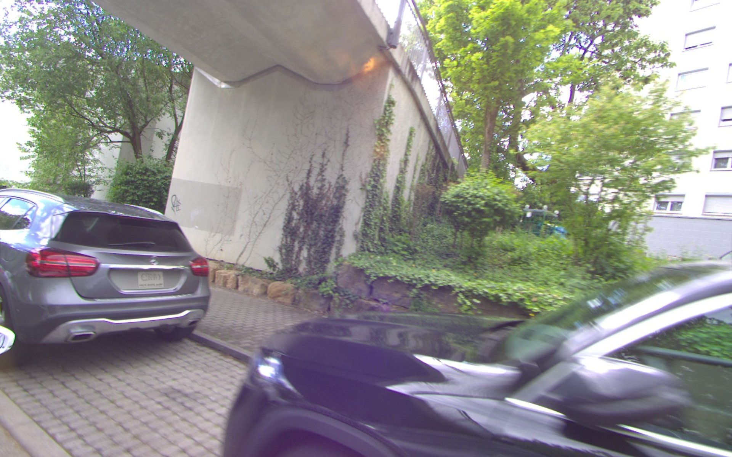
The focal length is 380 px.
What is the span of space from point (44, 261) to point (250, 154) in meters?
6.29

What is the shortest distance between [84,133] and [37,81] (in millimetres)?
4119

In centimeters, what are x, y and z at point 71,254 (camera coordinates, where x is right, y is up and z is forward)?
(-245, -13, 312)

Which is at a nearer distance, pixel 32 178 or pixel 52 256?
pixel 52 256

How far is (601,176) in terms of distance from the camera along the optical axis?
619 centimetres

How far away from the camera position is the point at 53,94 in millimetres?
10750

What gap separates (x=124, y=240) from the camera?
12.2 feet

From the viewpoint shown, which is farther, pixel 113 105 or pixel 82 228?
pixel 113 105

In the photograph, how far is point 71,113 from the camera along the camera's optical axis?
12.7 meters

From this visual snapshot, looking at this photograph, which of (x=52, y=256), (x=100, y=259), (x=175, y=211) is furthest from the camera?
(x=175, y=211)

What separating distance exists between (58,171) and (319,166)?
539 inches

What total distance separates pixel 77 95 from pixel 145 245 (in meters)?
12.4

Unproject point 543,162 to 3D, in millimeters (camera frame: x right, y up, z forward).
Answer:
(2939, 1222, 6294)

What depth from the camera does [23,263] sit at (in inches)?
118

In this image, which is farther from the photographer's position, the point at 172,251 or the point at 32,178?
the point at 32,178

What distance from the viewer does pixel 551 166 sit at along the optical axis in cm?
651

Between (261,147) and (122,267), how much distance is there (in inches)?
236

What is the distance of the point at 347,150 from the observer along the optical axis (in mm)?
7968

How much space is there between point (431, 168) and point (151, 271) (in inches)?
363

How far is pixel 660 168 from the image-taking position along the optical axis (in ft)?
17.6

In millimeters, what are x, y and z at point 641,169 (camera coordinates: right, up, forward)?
(3984, 973, 5475)

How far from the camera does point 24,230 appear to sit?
10.8 feet

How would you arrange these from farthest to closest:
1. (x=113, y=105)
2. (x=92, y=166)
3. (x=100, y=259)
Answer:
(x=92, y=166)
(x=113, y=105)
(x=100, y=259)
